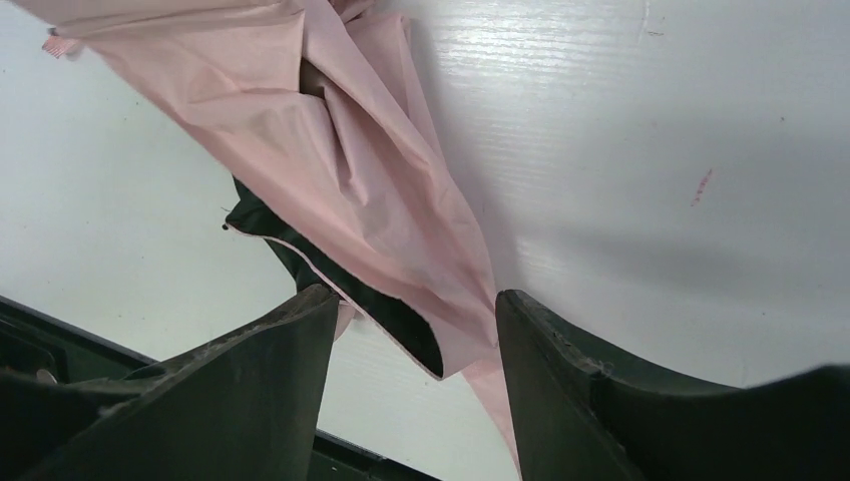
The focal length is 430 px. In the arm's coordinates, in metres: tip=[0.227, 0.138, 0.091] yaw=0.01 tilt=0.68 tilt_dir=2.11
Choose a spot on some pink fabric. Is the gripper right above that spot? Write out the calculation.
Pink fabric: at (338, 159)
Spot straight below the gripper: (454, 252)
Error right in the image ≈ -0.040 m
Error up in the image ≈ 0.041 m
Image right, in the arm's axes = (cos(yaw), sin(yaw)) = (cos(0.01), sin(0.01)) = (1.000, 0.010)
Image up, in the arm's axes = (-sin(yaw), cos(yaw)) = (-0.010, 1.000)
Move = error right × image right + error up × image up = -0.040 × (1.000, 0.010) + 0.041 × (-0.010, 1.000) = (-0.040, 0.041) m
New position = tip + move = (0.227, 0.138) + (-0.040, 0.041) = (0.187, 0.179) m
Length of the move = √((-0.040)² + 0.041²) = 0.057 m
Lined up (within 0.02 m)? 0.057 ≥ 0.02, so no
